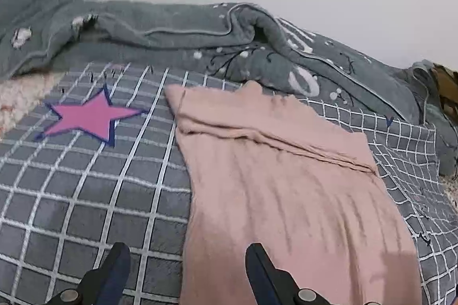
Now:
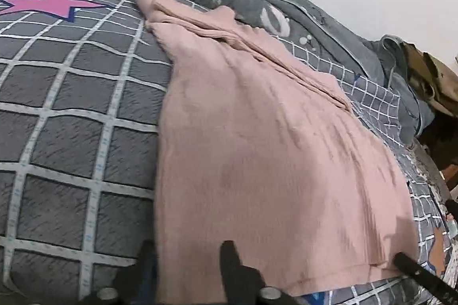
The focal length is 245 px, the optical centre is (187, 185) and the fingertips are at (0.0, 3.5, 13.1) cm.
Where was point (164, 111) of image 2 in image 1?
[182, 243]
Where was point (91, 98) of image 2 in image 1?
[131, 235]
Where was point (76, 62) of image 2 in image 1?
[119, 201]
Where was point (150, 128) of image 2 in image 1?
[172, 257]
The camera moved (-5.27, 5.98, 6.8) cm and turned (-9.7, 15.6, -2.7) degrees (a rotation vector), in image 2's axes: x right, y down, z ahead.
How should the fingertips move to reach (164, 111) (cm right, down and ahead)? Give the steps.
Match in image 1: (182, 243)
Lens distortion: small
Corrected for the turn = (182, 243) rotated by (9.7, -15.6, 2.7) degrees = (112, 200)
Disparity in y = 200 - 111 = 89 px
Pixels from centre = 200 - 185 = 15 px
Depth = (focal length * move down - pixels from centre * move ahead) / disparity = (245 * 5.98 - 15 * 6.8) / 89 = (1465.1 - 102) / 89 = 1363.1 / 89 = 15.3 cm
Right of the camera ≈ -1.5 cm
Down from the camera ≈ -4.9 cm
Offset = (right, down, depth) - fingertips = (-1.5, -4.9, 15.3) - (0.0, 3.5, 13.1) = (-1.5, -8.4, 2.2) cm
Between the fingers? no
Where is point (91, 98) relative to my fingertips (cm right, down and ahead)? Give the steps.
Match in image 1: (131, 235)
Lens distortion: too large to triangulate
Depth by eye ≈ 13.6 cm
Right of the camera ≈ -6.0 cm
Down from the camera ≈ -5.4 cm
Offset = (right, down, depth) - fingertips = (-6.0, -5.4, 13.6) - (0.0, 3.5, 13.1) = (-6.0, -8.9, 0.5) cm
Between the fingers? no
